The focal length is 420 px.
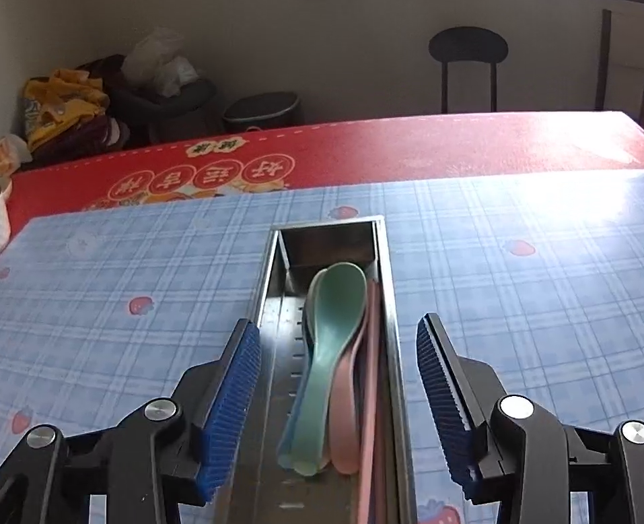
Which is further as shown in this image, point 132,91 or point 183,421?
point 132,91

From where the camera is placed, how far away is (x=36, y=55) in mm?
920

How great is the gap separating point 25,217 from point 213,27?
923mm

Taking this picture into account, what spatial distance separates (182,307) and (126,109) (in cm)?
89.4

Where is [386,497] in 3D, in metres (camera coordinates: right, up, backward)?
(0.034, -0.130, -0.201)

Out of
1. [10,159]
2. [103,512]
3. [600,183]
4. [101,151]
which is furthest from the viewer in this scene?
[101,151]

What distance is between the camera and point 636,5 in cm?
92.6

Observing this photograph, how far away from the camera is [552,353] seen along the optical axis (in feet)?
0.846

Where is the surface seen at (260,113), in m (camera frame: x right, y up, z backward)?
(-0.182, 0.427, -1.144)

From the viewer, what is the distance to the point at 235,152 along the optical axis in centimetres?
60.1

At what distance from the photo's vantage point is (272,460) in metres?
0.235

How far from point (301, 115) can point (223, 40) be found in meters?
0.369

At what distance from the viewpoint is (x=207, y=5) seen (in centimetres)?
111.4

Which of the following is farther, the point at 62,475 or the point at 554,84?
the point at 554,84

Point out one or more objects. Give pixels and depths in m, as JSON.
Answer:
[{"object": "pink spoon", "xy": [346, 410], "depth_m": 0.229}, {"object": "blue plaid mat", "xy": [578, 322], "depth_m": 0.272}, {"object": "green spoon", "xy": [326, 356], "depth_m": 0.258}, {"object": "metal utensil tray", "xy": [267, 459], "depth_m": 0.236}, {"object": "worktop", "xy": [443, 154], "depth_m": 0.506}]

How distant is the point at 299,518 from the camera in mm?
203

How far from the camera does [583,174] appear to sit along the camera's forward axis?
42.6 cm

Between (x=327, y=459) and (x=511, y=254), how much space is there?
238 mm
